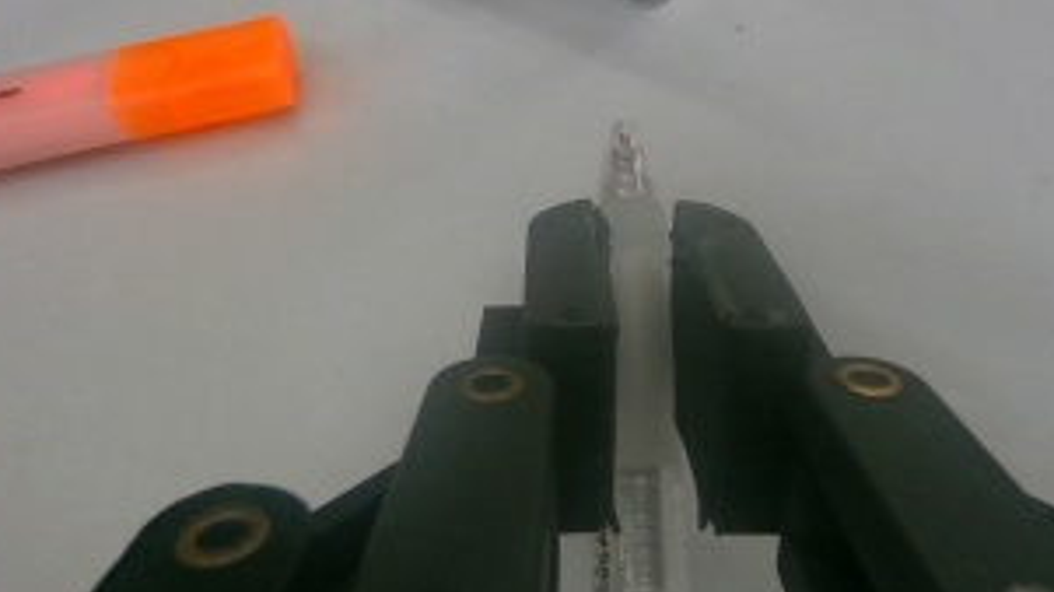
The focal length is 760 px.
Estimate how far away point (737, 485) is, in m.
0.08
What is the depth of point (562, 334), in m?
0.08
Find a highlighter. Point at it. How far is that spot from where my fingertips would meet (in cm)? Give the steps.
Where the fingertips would meet: at (640, 317), depth ≈ 11.2 cm
Highlighter: at (190, 82), depth ≈ 17.4 cm
Ahead = object depth - fingertip depth = 17.4 - 11.2 = 6.2 cm
Right of the fingertips ≈ -9.8 cm
Down from the fingertips ≈ -5.0 cm
Distance = √(ahead² + right² + down²) = √(6.2² + (-9.8)² + (-5.0)²) = 12.6 cm
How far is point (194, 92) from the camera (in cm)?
17.4
